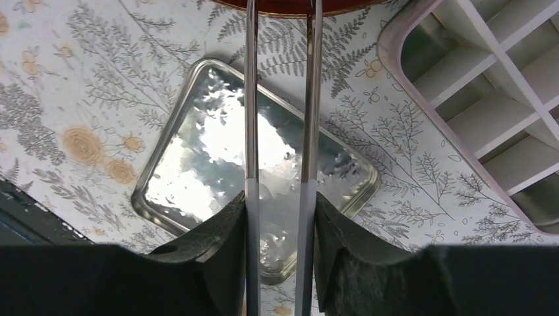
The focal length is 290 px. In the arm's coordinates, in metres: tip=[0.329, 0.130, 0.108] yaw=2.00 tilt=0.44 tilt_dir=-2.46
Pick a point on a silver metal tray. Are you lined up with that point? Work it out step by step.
Silver metal tray: pixel (191, 181)
Where the gripper would land: (295, 130)
Offset right in the picture ≈ -0.100 m
Offset up in the picture ≈ -0.054 m
Picture right, in the arm's axes = (cos(yaw), sin(yaw)) = (cos(2.00), sin(2.00)) = (-0.416, 0.909)
Picture up, in the arm's axes = (-sin(yaw), cos(yaw)) = (-0.909, -0.416)
Move = offset right · picture right + offset up · picture up = -0.100 · (-0.416, 0.909) + (-0.054) · (-0.909, -0.416) = (0.091, -0.068) m
Target = tip + move = (0.329, 0.130) + (0.091, -0.068) = (0.420, 0.062) m
Distance to move = √(0.091² + (-0.068)²) = 0.114 m
Lined up (within 0.02 m)? 0.114 ≥ 0.02, so no
